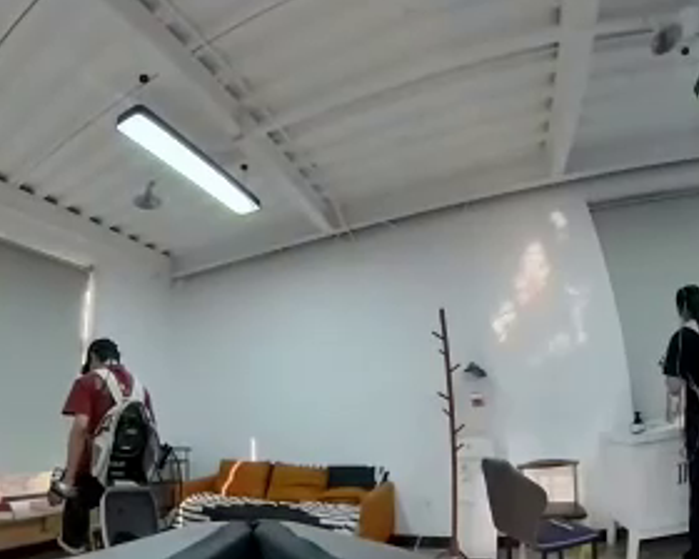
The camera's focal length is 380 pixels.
Checking the surface at (200, 517) against the surface at (537, 223), the farther from the camera turns out to be the surface at (537, 223).
Checking the surface at (198, 263) against the surface at (370, 180), the farther from the camera turns out to be the surface at (198, 263).
Checking the surface at (453, 111) against the surface at (265, 333), the farther from the camera turns out to be the surface at (265, 333).
Looking through the camera, the surface at (3, 540) is about 1.72 m away.
Measured in 3D, the distance from the surface at (265, 333) to the surface at (3, 540) is 3.16 m.
Measured point to point, the surface at (453, 111) and the surface at (200, 517) are 3.87 m apart.
The direct distance between the surface at (198, 263) and the surface at (370, 180) works out to 2.32 m.
